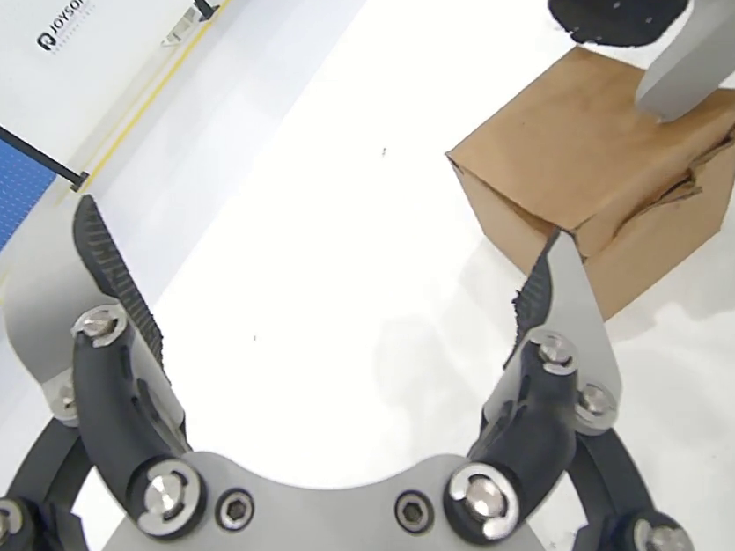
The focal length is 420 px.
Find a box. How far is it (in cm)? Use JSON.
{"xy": [570, 157], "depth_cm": 16.2}
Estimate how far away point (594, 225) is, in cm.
14.7
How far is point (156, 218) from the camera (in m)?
1.869
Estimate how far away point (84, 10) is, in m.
2.419
